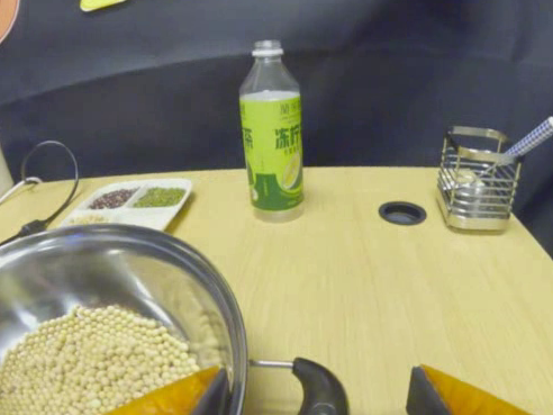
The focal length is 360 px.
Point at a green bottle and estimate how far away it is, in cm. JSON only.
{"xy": [269, 97], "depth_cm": 32.6}
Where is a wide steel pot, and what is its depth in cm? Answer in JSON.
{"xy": [84, 265], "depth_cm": 23.6}
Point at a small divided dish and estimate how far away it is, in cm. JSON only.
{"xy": [109, 207], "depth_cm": 41.9}
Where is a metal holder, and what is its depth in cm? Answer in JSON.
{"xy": [479, 170], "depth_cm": 34.8}
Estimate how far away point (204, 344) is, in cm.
19.6
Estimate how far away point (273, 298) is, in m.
0.289
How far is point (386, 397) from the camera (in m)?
0.200
